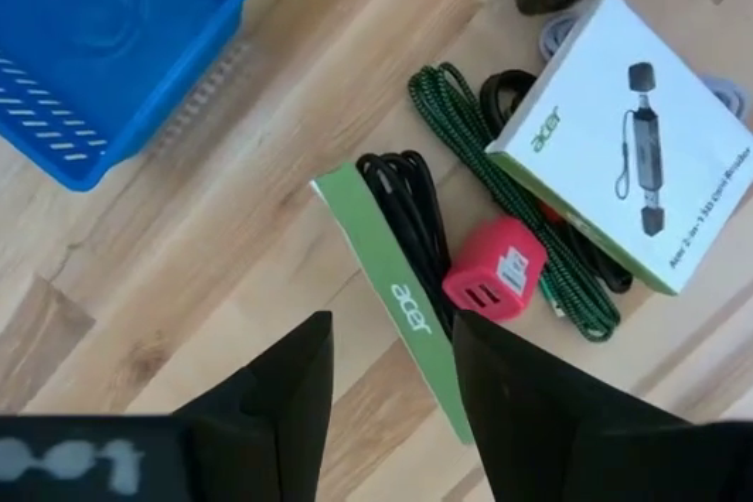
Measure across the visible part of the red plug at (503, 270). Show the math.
Physical size: about 4.1 cm
Edge pixels: (460, 249), (537, 288)
Apparent size = sqrt((537 - 460)^2 + (288 - 249)^2) = 86 px
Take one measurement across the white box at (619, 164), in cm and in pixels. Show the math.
Physical size: about 8.6 cm
Edge pixels: (573, 223), (693, 74)
Apparent size = sqrt((693 - 573)^2 + (223 - 74)^2) = 191 px
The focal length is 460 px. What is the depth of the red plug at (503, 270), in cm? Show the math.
Distance = focal length * physical size / apparent size = 460 * 4.1 / 86 = 21.9 cm
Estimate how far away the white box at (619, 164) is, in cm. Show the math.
Distance = focal length * physical size / apparent size = 460 * 8.6 / 191 = 20.7 cm
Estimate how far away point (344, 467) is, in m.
0.273
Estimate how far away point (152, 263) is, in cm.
25.0
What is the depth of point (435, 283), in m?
0.233
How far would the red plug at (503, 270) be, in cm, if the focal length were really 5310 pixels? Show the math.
Distance = focal length * physical size / apparent size = 5310 * 4.1 / 86 = 253.2 cm
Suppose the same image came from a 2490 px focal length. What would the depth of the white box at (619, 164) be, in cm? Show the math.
Distance = focal length * physical size / apparent size = 2490 * 8.6 / 191 = 112.1 cm
